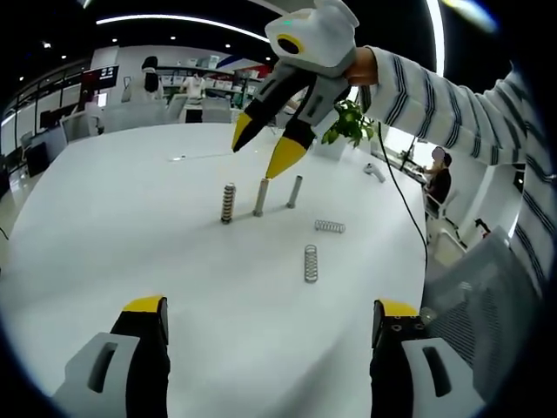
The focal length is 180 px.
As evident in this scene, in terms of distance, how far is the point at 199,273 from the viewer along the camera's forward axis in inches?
6.83

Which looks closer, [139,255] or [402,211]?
[139,255]

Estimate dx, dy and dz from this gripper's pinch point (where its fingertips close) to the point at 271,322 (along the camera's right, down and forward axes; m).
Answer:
(-0.006, 0.038, 0.033)

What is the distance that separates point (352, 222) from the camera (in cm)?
34.2

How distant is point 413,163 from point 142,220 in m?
3.39

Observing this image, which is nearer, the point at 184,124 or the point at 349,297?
the point at 349,297

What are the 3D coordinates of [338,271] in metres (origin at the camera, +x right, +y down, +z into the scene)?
(0.084, 0.071, 0.224)

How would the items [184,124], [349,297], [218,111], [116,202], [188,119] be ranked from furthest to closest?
[188,119] > [218,111] > [184,124] > [116,202] > [349,297]

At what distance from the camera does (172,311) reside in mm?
130

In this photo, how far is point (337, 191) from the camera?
0.46m

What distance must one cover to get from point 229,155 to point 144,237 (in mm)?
377

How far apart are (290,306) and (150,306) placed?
0.421 ft

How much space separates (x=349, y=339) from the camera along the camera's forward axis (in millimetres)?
144

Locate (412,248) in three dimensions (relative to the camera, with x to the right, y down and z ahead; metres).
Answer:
(0.301, 0.069, 0.318)

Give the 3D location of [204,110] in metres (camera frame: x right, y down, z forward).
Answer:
(-0.868, -1.332, 1.906)

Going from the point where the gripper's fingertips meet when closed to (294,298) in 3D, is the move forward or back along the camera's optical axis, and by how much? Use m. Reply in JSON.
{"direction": "forward", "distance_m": 0.062}

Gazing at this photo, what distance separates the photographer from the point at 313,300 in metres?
0.18

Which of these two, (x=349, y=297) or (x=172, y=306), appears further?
(x=349, y=297)

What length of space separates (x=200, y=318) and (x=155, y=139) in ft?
2.14

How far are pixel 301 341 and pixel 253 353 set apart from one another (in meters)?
0.04

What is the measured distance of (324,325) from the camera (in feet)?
0.51

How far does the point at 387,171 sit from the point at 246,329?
139.7cm

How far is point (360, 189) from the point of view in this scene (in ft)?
1.78

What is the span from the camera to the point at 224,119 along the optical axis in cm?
219.8

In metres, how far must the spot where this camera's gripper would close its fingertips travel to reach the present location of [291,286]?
0.08

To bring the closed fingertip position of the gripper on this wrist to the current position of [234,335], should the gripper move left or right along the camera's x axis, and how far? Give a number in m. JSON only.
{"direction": "left", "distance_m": 0.037}

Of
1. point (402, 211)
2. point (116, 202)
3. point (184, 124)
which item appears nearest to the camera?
point (116, 202)
